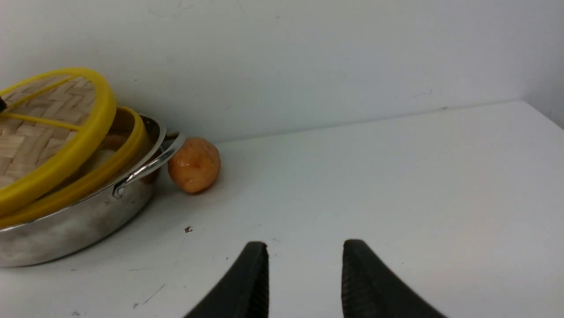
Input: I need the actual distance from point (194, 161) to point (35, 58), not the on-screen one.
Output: Approx. 11.2in
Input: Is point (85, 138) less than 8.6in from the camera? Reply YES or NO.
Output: NO
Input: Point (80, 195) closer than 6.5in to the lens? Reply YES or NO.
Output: NO
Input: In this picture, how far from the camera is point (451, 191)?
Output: Approx. 16.1in
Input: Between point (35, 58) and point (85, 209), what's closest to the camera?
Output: Point (85, 209)
